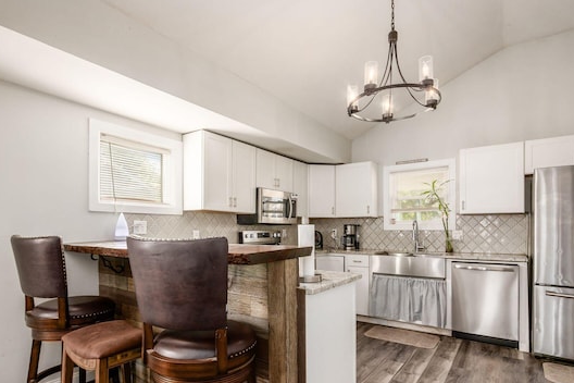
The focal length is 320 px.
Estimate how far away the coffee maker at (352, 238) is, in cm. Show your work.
Opposite edges: (351, 223), (351, 250)
Physical span ≈ 41.0 cm
Span in pixels = 250 − 223 = 27 px
Distance = focal length × physical span ÷ span in pixels = 320 × 41.0 ÷ 27 = 485.9 cm
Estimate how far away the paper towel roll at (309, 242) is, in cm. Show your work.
Opposite edges: (306, 224), (306, 278)
Physical span ≈ 27.4 cm
Span in pixels = 278 − 224 = 54 px
Distance = focal length × physical span ÷ span in pixels = 320 × 27.4 ÷ 54 = 162.4 cm
